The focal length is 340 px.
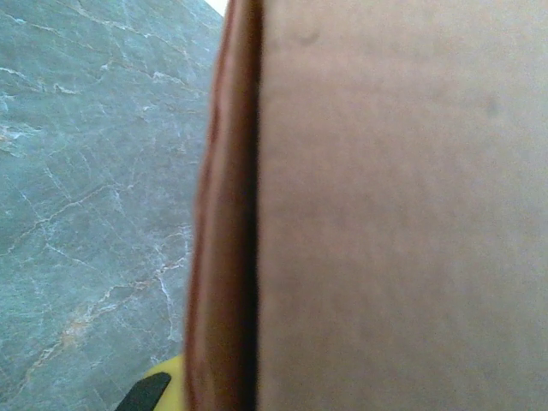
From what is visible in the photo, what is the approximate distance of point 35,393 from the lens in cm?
14.7

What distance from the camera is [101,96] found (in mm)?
227

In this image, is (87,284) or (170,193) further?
(170,193)

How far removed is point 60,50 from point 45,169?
85 millimetres

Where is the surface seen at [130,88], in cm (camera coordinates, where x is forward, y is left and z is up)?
(25.4, 10.5, 8.9)

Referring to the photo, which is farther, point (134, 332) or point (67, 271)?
point (134, 332)

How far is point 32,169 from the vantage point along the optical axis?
0.175 meters

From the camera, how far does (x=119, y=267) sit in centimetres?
20.0

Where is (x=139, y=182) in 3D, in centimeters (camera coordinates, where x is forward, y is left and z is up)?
(23.3, 9.1, 1.6)

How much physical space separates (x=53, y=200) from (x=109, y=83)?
0.102 meters

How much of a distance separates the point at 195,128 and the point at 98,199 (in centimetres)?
13.1

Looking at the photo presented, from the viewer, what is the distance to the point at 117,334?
0.186 m

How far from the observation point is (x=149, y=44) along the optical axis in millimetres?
288

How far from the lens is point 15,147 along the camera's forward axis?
0.171 meters

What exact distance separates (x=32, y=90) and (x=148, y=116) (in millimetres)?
83

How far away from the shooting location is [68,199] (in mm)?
186

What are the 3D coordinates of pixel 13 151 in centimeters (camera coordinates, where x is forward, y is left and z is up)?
(16.9, 13.0, 2.8)

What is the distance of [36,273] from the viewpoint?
16.1 centimetres

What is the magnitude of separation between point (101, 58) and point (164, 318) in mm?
186

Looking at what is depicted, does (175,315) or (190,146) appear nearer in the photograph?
(175,315)

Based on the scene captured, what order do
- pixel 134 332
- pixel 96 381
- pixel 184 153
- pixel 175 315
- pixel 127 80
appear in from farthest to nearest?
pixel 184 153 → pixel 127 80 → pixel 175 315 → pixel 134 332 → pixel 96 381

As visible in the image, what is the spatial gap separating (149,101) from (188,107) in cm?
4.7

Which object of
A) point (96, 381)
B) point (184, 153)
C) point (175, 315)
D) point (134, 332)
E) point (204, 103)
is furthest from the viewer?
point (204, 103)
